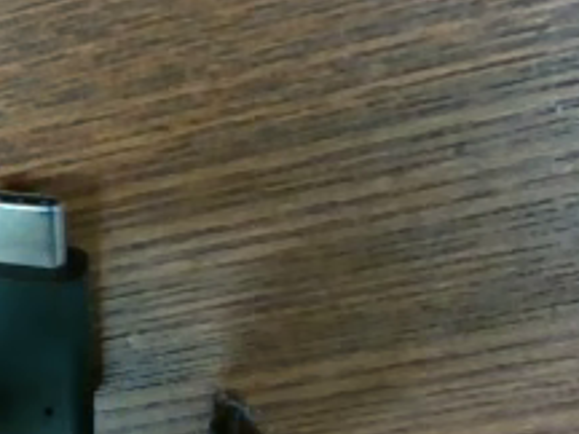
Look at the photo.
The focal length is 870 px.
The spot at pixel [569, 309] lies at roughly 10 cm from the camera.
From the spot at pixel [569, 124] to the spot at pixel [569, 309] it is 2 cm.
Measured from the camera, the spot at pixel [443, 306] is 9 cm away.
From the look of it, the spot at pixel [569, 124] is 8 cm from the camera.
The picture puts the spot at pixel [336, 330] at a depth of 9 cm.
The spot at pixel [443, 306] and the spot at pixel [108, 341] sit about 3 cm from each other.
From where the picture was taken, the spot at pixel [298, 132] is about 8 cm away.
